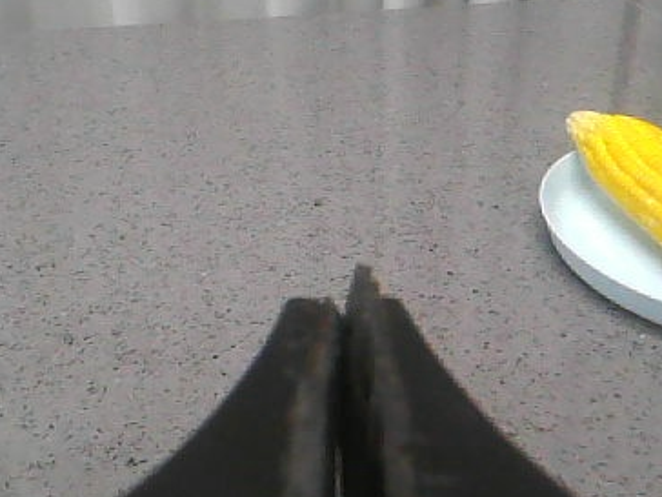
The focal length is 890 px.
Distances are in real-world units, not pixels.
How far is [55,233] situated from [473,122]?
27.3cm

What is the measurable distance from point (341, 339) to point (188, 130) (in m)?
0.476

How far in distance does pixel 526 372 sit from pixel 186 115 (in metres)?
0.317

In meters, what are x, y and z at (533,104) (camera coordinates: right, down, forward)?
(0.139, -0.098, 0.603)

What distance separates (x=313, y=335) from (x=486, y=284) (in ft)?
1.061

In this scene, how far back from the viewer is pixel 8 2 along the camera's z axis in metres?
0.756

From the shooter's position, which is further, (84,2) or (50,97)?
(84,2)

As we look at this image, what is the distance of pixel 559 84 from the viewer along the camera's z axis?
63.5cm

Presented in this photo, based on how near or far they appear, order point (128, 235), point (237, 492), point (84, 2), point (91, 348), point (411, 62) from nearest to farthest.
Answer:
point (237, 492) → point (91, 348) → point (128, 235) → point (411, 62) → point (84, 2)

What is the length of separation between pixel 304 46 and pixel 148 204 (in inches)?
10.65

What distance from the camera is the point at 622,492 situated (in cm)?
32.1

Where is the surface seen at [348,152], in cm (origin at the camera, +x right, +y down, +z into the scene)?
(1.1, -5.9, 54.4)

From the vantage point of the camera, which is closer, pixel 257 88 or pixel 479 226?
pixel 479 226

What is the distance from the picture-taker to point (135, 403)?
1.186ft

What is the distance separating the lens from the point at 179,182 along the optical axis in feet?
1.686

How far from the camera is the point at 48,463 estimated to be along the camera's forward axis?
337mm

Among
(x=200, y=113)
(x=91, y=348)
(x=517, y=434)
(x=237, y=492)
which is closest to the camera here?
(x=237, y=492)

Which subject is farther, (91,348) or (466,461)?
(91,348)

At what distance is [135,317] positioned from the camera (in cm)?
40.8

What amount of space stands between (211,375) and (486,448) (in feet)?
0.980

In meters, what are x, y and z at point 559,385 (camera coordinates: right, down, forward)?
(0.092, 0.054, 0.366)

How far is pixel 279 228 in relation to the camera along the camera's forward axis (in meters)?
0.470

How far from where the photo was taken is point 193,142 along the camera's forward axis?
56.0 centimetres
